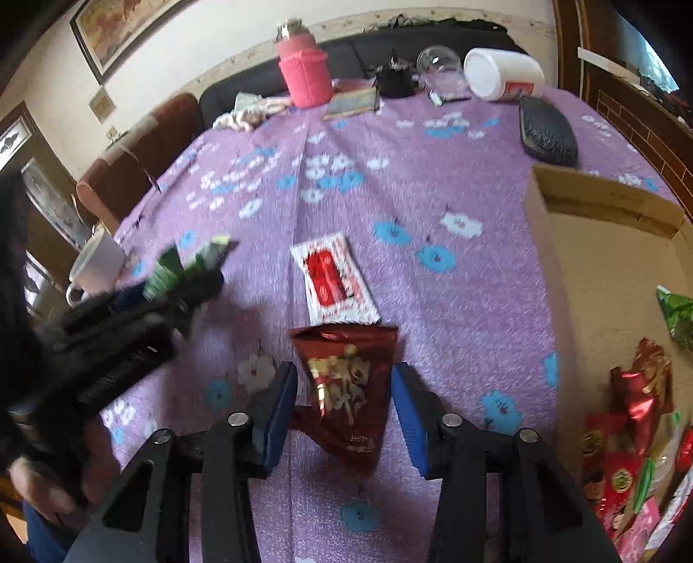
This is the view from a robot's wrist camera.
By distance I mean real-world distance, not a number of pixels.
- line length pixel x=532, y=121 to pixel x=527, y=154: 37 millimetres
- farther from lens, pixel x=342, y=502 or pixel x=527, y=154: pixel x=527, y=154
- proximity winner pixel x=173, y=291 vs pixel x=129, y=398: pixel x=173, y=291
